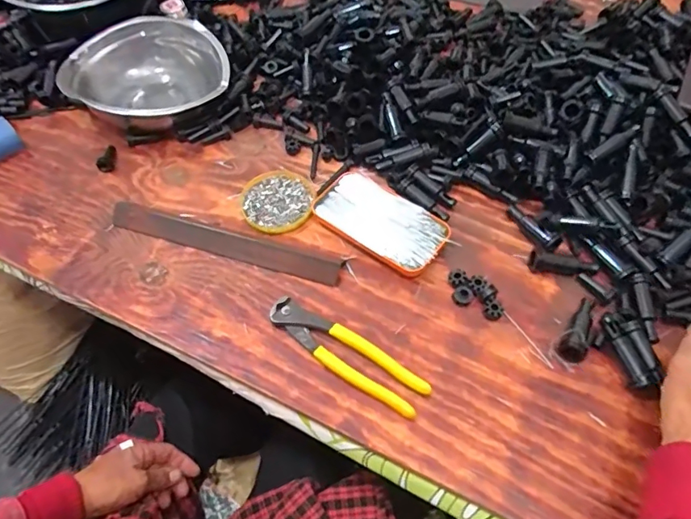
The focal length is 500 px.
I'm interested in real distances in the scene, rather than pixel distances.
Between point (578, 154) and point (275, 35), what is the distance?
0.449m

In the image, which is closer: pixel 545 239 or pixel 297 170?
pixel 545 239

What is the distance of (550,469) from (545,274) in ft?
0.637

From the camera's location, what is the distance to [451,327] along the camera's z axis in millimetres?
486

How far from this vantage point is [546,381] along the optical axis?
1.496 ft

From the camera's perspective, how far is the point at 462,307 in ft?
1.633

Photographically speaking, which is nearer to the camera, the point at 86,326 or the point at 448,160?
the point at 448,160

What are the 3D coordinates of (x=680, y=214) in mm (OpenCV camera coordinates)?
(357, -48, 530)

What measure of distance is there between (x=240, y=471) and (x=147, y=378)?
0.279 metres

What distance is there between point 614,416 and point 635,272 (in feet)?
0.478

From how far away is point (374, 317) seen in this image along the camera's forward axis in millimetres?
496

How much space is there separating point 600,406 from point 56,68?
78.2cm

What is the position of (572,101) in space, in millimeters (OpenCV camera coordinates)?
(279, -194, 609)

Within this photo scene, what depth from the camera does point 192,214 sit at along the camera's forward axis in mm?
576

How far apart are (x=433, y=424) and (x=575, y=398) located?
0.133 meters

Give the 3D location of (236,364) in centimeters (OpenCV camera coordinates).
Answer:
(-10.3, 9.9, 46.8)

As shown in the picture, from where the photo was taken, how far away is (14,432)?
107.3cm

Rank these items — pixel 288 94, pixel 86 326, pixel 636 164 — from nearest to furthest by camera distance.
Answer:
pixel 636 164 → pixel 288 94 → pixel 86 326

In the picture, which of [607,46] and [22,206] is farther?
[607,46]

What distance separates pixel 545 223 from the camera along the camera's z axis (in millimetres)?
523

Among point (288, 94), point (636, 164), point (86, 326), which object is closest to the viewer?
point (636, 164)

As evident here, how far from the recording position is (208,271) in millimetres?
530

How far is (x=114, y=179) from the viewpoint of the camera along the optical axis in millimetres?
609
